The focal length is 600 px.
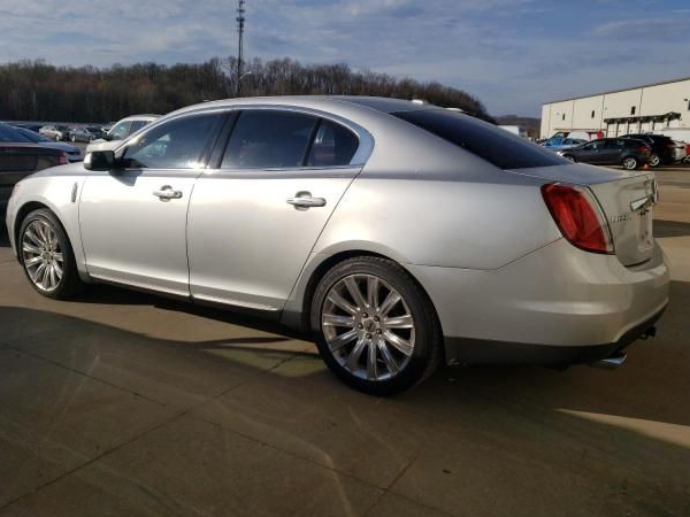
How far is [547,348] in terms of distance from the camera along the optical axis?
2.74 meters

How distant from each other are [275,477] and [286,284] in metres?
1.23

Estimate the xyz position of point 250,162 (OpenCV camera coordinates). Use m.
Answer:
(-0.59, -0.59, 3.69)

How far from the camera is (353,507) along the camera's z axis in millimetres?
2320

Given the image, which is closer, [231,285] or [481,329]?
[481,329]

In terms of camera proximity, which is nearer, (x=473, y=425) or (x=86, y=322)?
(x=473, y=425)

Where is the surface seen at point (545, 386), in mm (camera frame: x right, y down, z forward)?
(1156, 739, 3424)

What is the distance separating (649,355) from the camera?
3.87 m

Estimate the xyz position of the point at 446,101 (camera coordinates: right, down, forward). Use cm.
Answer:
(1339, -2066, 7827)

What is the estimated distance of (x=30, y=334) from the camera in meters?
4.06

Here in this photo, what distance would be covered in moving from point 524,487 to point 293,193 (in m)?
1.90

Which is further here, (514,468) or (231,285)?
(231,285)

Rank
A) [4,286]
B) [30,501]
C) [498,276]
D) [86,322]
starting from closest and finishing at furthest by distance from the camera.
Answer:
[30,501]
[498,276]
[86,322]
[4,286]

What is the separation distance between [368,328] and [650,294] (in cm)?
143

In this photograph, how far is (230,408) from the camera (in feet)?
10.1

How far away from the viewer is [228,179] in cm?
369

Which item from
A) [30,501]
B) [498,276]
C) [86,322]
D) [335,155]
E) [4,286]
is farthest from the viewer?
[4,286]

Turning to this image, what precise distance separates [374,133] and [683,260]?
5.05 m

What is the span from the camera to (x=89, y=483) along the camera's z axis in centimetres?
245

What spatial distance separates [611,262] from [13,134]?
823cm

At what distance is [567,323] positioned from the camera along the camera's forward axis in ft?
8.76

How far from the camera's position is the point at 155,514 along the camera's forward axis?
2267 millimetres

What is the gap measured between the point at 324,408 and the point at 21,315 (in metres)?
2.70
